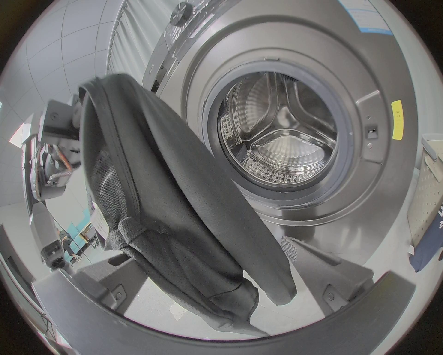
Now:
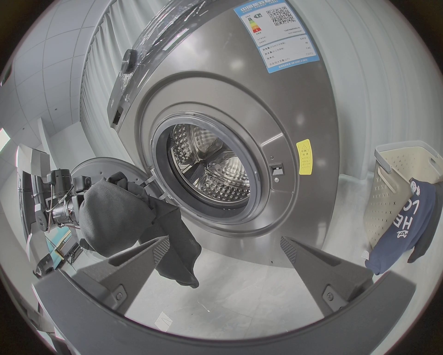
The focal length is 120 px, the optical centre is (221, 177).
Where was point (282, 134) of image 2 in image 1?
[378, 92]
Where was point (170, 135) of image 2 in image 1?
[224, 99]
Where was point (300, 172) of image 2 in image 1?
[393, 137]
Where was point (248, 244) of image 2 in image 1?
[304, 235]
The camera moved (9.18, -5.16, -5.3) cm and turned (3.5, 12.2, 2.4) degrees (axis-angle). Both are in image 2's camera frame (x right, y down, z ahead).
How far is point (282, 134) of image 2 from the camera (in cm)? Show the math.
Same point in image 1: (378, 92)
Lens distortion: too large to triangulate
Depth ≈ 15.2 cm
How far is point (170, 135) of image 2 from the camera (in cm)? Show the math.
Same point in image 1: (224, 99)
Lens distortion: too large to triangulate
Depth ≈ 32.4 cm
